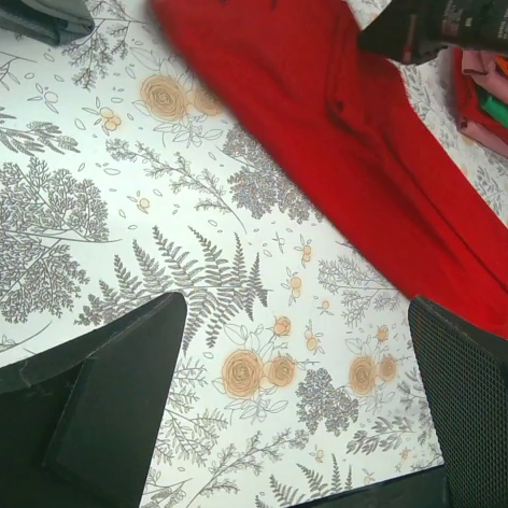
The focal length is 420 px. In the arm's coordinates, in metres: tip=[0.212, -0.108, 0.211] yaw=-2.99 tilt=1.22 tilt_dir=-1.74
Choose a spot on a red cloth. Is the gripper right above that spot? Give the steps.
Red cloth: at (323, 103)
Spot straight below the gripper: (114, 325)
Gap right in the picture ≈ 0.188 m
Gap up in the picture ≈ 0.242 m
Picture right, in the arm's axes = (cos(yaw), sin(yaw)) = (cos(-2.99), sin(-2.99)) = (-0.989, -0.151)
Picture up, in the arm's axes = (-sin(yaw), cos(yaw)) = (0.151, -0.989)
Move = gap right × picture right + gap up × picture up = 0.188 × (-0.989, -0.151) + 0.242 × (0.151, -0.989) = (-0.149, -0.268) m
Target = tip + move = (0.212, -0.108) + (-0.149, -0.268) = (0.063, -0.376) m
Length of the move = √((-0.149)² + (-0.268)²) = 0.307 m
Lined up (within 0.02 m)? 0.307 ≥ 0.02, so no
